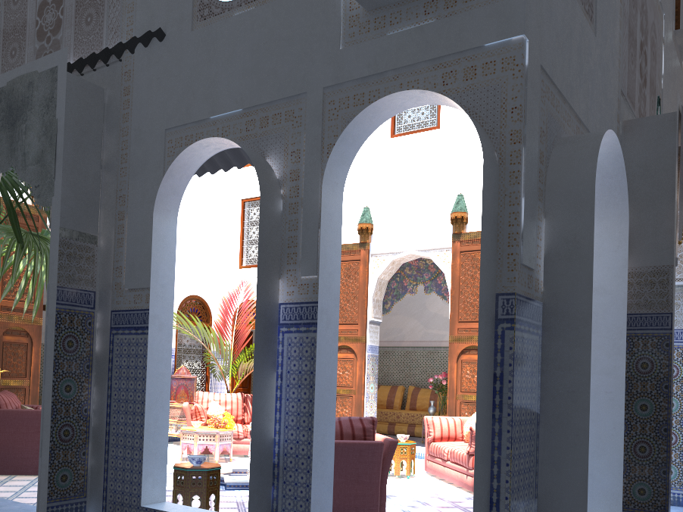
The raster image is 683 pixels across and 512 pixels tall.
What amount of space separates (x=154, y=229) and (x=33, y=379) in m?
4.38

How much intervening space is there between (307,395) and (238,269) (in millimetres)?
6715

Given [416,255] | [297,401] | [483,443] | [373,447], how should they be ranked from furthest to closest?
[416,255] → [373,447] → [297,401] → [483,443]

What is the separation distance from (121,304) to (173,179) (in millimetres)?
728

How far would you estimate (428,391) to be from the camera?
379 inches

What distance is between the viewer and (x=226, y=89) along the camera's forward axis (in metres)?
3.21

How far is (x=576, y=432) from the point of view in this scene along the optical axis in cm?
236

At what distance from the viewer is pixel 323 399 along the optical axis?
252cm

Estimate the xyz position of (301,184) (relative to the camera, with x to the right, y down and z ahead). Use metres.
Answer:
(-0.17, -0.30, 2.88)

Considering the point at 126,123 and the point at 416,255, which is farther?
the point at 416,255

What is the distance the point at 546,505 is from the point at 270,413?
115 cm

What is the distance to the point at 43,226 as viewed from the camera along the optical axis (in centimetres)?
694

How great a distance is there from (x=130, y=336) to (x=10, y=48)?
7.18 ft

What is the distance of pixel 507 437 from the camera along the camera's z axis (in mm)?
2193

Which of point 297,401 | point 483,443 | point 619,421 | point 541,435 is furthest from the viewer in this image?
point 619,421

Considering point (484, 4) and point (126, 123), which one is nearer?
point (484, 4)

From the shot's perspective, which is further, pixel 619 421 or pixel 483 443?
pixel 619 421

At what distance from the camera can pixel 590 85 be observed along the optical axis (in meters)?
3.23

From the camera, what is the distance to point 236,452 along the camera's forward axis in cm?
691

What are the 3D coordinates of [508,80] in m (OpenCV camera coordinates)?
(0.58, -0.60, 2.44)

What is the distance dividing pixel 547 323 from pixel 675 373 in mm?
2550

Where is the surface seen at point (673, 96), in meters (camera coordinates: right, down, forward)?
(2.66, -1.25, 5.62)

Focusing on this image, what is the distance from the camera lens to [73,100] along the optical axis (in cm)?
357
